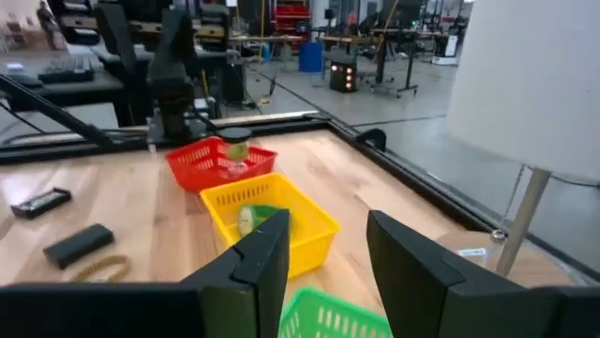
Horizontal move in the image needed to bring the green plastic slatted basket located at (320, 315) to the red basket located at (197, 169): left.
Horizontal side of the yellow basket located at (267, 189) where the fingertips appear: right
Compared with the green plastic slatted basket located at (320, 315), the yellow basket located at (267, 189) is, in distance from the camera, farther.
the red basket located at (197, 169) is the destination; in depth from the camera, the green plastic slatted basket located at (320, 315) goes farther
